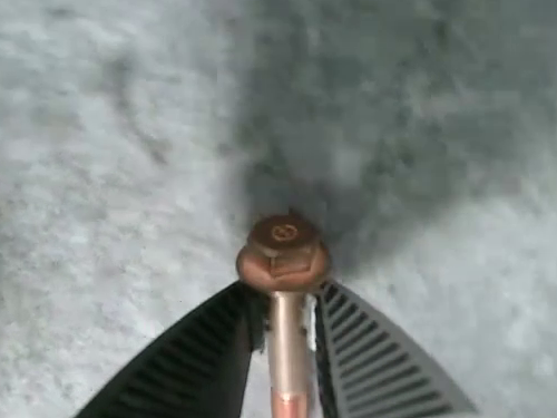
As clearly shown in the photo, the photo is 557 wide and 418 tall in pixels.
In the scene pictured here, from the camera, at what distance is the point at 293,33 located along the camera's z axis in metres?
0.098

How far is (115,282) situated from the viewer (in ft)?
0.415

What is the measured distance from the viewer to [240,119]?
0.106 m

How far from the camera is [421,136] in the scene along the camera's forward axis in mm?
105

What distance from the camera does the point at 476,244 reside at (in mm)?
116

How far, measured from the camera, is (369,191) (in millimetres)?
112

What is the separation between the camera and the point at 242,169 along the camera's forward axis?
11.0 cm

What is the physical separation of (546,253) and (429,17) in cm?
6.2

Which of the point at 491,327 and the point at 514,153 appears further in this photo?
the point at 491,327

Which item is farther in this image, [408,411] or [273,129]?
[273,129]

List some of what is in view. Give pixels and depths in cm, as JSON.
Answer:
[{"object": "copper-coloured bolt", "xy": [285, 252], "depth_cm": 10.5}]

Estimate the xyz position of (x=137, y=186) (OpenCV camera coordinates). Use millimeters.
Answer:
(-32, -5, 114)

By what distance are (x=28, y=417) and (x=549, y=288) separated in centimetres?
14.7

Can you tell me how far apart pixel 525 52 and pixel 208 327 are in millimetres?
83

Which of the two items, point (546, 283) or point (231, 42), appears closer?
point (231, 42)

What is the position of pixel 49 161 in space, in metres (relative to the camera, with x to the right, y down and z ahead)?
(-0.050, -0.011, 0.112)

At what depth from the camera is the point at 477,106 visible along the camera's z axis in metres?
0.102

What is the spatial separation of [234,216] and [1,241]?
0.187ft
